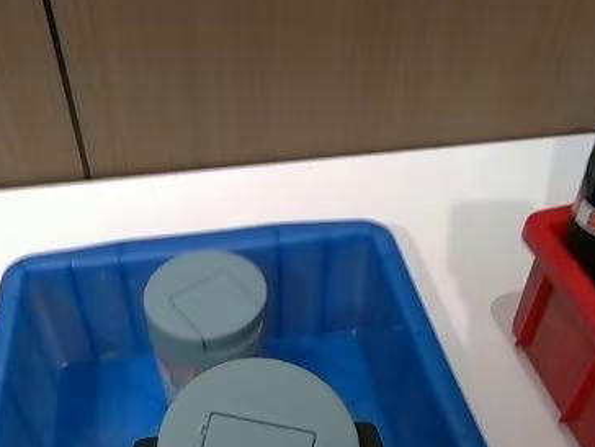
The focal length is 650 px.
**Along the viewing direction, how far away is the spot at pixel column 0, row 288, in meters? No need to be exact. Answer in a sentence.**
The distance from the camera to the spot at pixel column 0, row 288 is 0.28 meters.

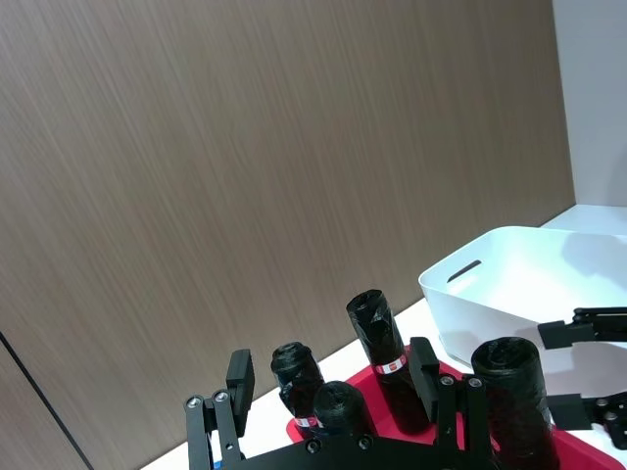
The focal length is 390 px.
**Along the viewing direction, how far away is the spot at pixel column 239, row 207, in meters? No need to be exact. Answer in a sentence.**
The distance from the camera to the spot at pixel column 239, row 207 is 0.53 meters.

